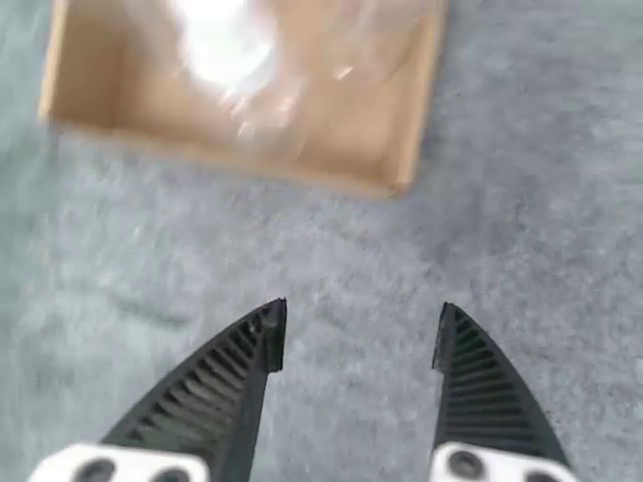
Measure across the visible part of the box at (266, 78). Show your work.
Physical size: about 17.1 cm
Edges: (48, 49), (429, 100)
Size in pixels = sqrt((429 - 48)^2 + (100 - 49)^2) = 384 px
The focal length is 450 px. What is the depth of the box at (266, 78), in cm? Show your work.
Depth = focal length * physical size / size in pixels = 450 * 17.1 / 384 = 20.0 cm
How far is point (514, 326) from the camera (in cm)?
23.8
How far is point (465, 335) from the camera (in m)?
0.116
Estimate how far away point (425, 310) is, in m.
0.237
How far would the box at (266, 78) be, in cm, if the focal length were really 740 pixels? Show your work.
Depth = focal length * physical size / size in pixels = 740 * 17.1 / 384 = 33.0 cm
